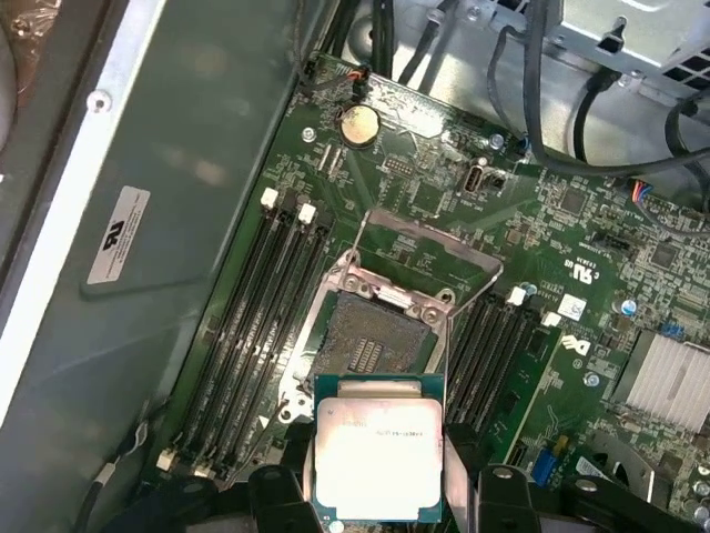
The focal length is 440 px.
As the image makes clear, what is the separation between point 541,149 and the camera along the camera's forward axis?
0.21 m

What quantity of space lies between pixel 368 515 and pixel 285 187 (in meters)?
0.16

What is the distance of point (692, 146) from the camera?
0.828 ft

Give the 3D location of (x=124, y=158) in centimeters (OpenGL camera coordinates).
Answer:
(-6.2, 3.0, -11.6)

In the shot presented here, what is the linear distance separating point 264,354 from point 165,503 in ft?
0.48

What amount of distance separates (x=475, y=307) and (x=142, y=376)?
0.561 ft

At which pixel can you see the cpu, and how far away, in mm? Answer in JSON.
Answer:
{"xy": [377, 460], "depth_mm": 144}

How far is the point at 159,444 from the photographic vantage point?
0.24m

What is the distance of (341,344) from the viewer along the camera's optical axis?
0.788 feet

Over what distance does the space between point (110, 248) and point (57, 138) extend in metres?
0.04

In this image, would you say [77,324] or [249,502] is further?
[77,324]

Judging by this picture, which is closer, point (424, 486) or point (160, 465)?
point (424, 486)

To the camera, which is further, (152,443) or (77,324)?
(152,443)

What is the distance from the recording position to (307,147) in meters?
0.24

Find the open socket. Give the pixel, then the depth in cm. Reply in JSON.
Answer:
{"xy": [372, 339], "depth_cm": 24.1}

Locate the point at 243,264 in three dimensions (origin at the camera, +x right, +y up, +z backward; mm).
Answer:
(-60, 4, -237)

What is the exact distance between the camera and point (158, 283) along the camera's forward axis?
17.2 centimetres

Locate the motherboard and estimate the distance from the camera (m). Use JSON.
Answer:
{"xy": [577, 238], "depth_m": 0.241}

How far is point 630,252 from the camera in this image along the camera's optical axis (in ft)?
0.79

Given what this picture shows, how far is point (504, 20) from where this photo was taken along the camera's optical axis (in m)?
0.25
